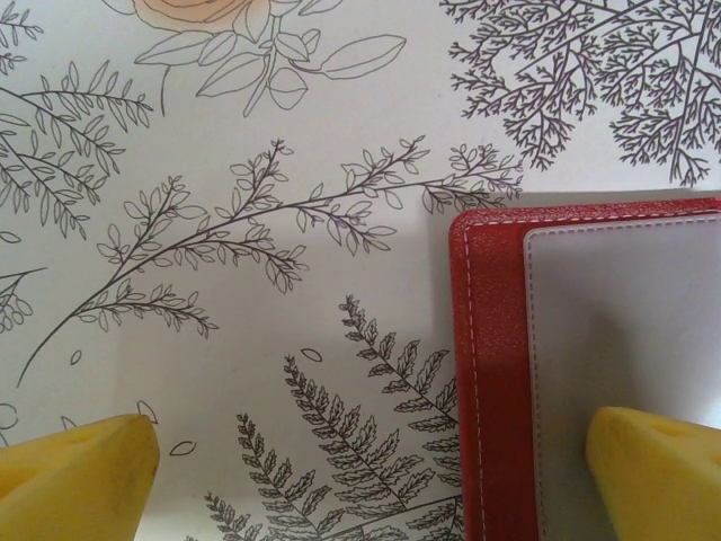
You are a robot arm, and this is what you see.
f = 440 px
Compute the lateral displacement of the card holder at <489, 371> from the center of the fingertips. From here, 2.5 cm right.
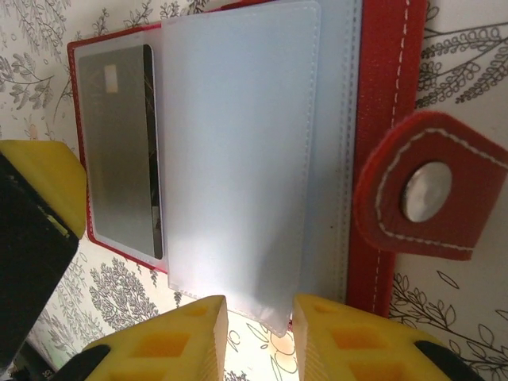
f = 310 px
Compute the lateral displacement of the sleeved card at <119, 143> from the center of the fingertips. From here, 6.1 cm left.
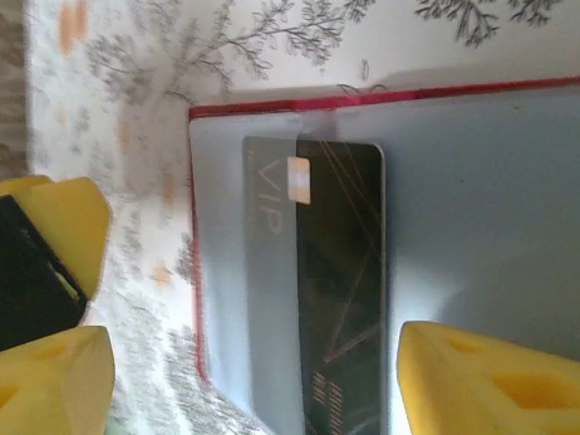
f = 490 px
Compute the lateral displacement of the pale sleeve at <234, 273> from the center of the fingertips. From here, 0.6 cm left.
